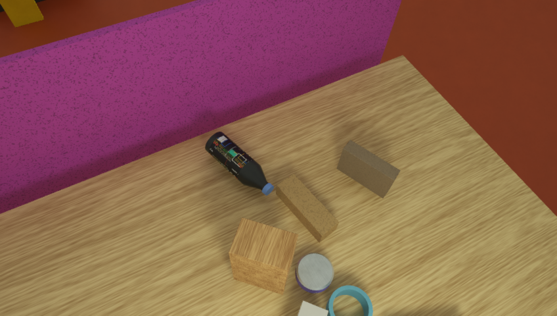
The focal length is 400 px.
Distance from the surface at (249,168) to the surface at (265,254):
286 mm
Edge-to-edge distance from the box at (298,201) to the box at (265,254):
84 mm
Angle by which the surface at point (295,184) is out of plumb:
90 deg
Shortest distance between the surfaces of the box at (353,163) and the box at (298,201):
121 mm
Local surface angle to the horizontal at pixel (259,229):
0 deg
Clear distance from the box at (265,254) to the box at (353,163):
281 mm
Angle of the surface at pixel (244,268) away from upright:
0 deg
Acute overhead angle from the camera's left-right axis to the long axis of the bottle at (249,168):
44 deg
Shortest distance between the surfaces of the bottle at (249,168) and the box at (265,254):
136 mm
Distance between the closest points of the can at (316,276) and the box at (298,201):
36 mm
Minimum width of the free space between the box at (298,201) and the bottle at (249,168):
6 mm
